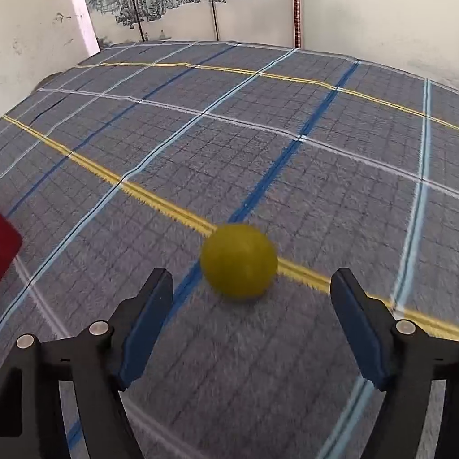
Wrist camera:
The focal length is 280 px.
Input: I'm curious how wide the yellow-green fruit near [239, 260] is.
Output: 36 mm.
